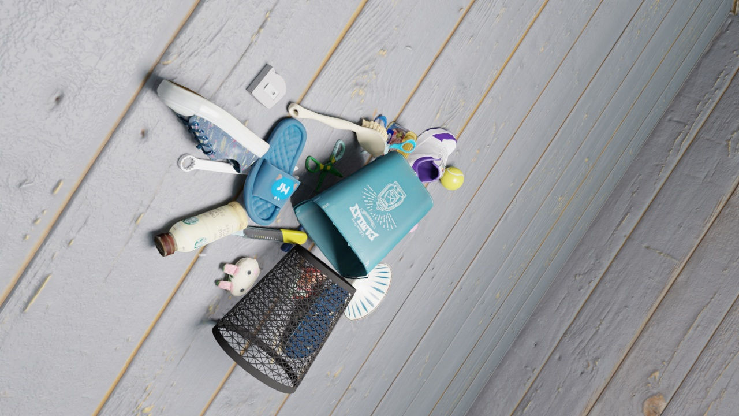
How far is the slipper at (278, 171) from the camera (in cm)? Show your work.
Edges: (303, 125), (250, 219)
Real size across the line of sight: about 20.4 cm
Size in pixels = sqrt((303 - 250)^2 + (219 - 125)^2) = 108 px
Focal length: about 530 px
Depth = focal length * real size / size in pixels = 530 * 20.4 / 108 = 100.1 cm
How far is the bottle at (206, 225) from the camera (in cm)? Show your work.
Edges: (156, 247), (245, 212)
Real size across the line of sight: about 17.3 cm
Size in pixels = sqrt((245 - 156)^2 + (247 - 212)^2) = 96 px
Depth = focal length * real size / size in pixels = 530 * 17.3 / 96 = 95.5 cm
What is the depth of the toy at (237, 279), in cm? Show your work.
Edges: (251, 257), (232, 295)
Real size across the line of sight: about 8.8 cm
Size in pixels = sqrt((251 - 232)^2 + (295 - 257)^2) = 42 px
Depth = focal length * real size / size in pixels = 530 * 8.8 / 42 = 111.0 cm
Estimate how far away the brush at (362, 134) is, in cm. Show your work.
Edges: (289, 104), (387, 152)
Real size across the line of sight: about 22.3 cm
Size in pixels = sqrt((387 - 289)^2 + (152 - 104)^2) = 109 px
Depth = focal length * real size / size in pixels = 530 * 22.3 / 109 = 108.4 cm
